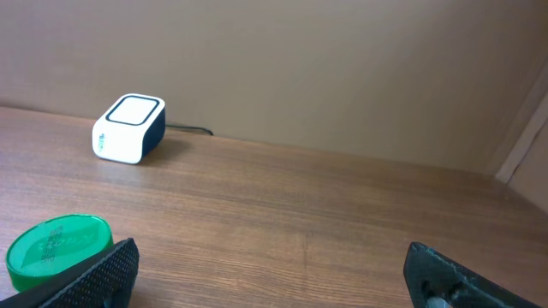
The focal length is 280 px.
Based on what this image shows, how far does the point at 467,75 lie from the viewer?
55.8cm

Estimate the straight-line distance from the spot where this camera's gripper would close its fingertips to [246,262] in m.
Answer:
0.246

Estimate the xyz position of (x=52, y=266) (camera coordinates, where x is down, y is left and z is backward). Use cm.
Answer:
(7.9, 15.1, -19.0)

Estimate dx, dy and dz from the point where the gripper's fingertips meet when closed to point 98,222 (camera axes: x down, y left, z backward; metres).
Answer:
(0.024, 0.145, -0.136)

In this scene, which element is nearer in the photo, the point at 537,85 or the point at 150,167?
the point at 150,167

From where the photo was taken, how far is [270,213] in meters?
0.409

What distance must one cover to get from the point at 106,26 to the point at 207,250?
488mm

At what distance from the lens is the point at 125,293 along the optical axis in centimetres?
8.7

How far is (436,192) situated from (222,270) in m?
0.443

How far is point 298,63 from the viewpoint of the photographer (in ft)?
1.838

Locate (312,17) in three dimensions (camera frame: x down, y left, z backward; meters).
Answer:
(-0.256, -0.077, -0.522)

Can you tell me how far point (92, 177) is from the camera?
1.399 ft

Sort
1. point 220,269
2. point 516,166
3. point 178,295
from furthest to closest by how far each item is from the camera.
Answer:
point 516,166
point 220,269
point 178,295

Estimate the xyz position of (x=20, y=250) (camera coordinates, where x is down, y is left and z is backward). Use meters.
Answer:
(0.069, 0.179, -0.196)

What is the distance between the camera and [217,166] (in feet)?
1.674

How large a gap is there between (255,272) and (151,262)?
0.376ft

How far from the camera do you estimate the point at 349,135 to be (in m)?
0.625

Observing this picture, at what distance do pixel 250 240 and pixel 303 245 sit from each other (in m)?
0.069

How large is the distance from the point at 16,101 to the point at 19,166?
298 millimetres

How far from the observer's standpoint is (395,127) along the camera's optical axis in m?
0.613

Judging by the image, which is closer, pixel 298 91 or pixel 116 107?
pixel 116 107

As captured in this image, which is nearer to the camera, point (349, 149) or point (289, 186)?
point (289, 186)

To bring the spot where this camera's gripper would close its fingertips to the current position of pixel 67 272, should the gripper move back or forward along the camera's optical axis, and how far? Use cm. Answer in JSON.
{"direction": "back", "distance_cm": 2.6}

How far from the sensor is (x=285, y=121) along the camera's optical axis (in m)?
0.616

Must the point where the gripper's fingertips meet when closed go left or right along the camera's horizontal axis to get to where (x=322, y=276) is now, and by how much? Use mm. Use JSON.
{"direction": "right", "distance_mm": 58}

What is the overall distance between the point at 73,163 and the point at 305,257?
1.302 feet

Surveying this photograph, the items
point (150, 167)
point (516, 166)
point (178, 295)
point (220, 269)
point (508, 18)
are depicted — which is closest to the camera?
point (178, 295)
